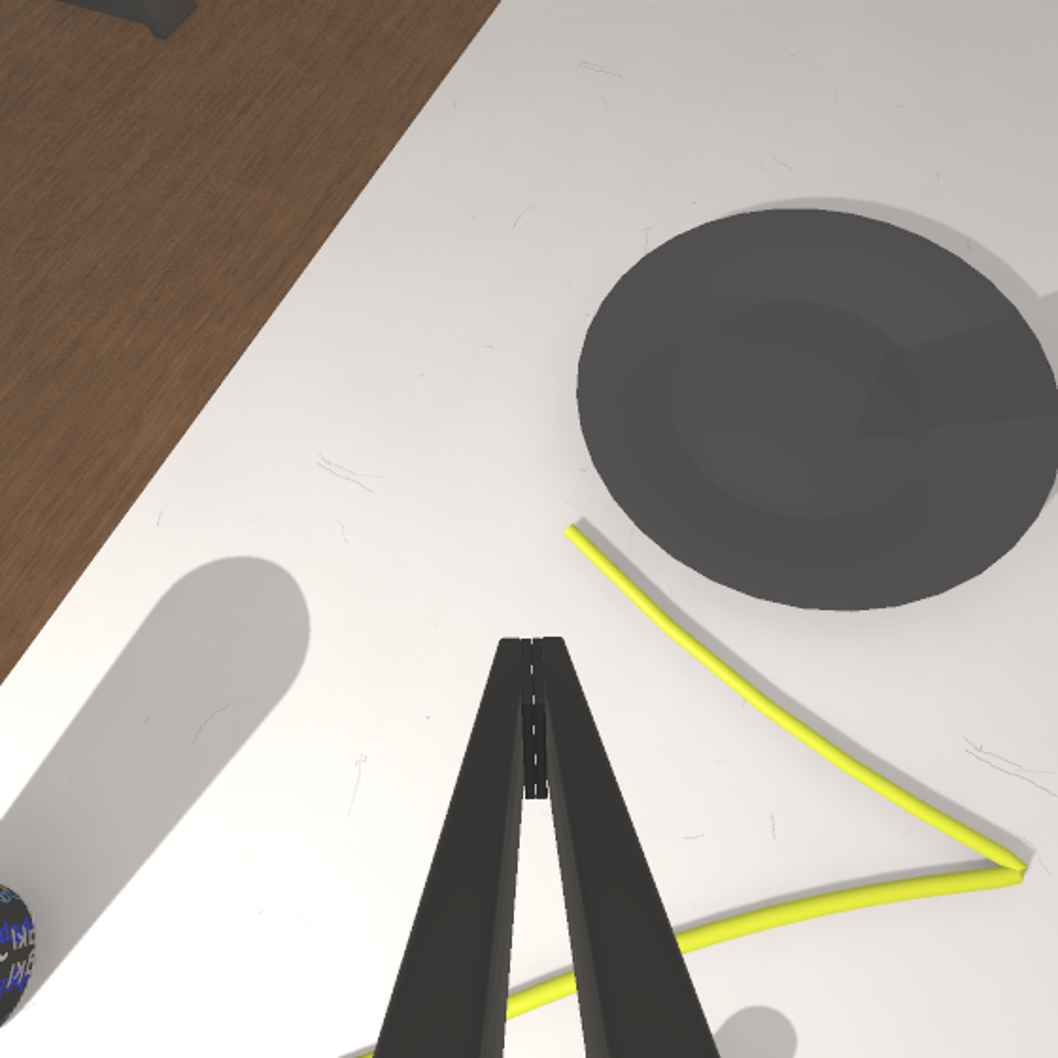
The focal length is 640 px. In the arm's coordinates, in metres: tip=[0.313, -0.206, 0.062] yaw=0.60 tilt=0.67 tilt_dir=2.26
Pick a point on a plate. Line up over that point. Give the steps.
Plate: at (819, 409)
Going straight down, the gripper lands at: (556, 723)
Error right in the picture ≈ 0.121 m
Error up in the picture ≈ 0.129 m
Picture right, in the arm's axes = (cos(yaw), sin(yaw)) = (cos(0.60), sin(0.60)) = (0.825, 0.565)
Picture up, in the arm's axes = (-sin(yaw), cos(yaw)) = (-0.565, 0.825)
Move = error right × picture right + error up × picture up = 0.121 × (0.825, 0.565) + 0.129 × (-0.565, 0.825) = (0.027, 0.175) m
Goal = tip + move = (0.313, -0.206) + (0.027, 0.175) = (0.340, -0.031) m
Length of the move = √(0.027² + 0.175²) = 0.177 m
Already lined up (within 0.02 m)? 0.177 ≥ 0.02, so no
